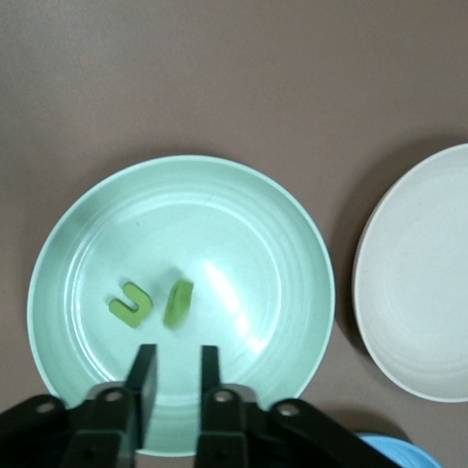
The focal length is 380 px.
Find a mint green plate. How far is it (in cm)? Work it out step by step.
Pixel: (201, 220)
Opposite edges: (42, 374), (314, 225)
Span in the image = √((314 - 42)² + (374 - 225)²) = 310 px
Actual span ≈ 19.2 cm
Distance = focal length × actual span / span in the image = 380 × 19.2 / 310 = 23.5 cm
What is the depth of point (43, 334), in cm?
23.1
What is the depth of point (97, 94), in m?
0.243
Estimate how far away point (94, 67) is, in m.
0.241
